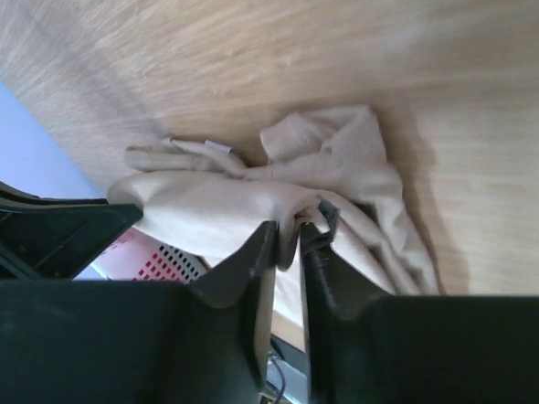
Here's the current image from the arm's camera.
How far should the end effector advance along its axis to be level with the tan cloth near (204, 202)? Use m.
0.051
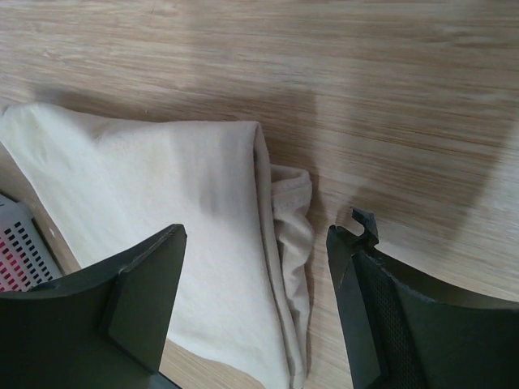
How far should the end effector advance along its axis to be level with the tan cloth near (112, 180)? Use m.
0.053
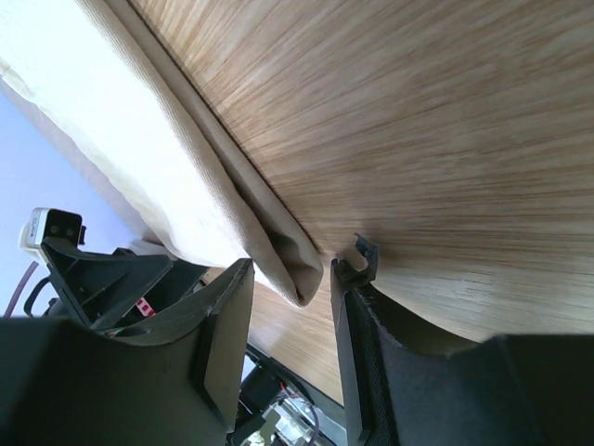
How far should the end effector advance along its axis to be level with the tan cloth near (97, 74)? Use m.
0.064
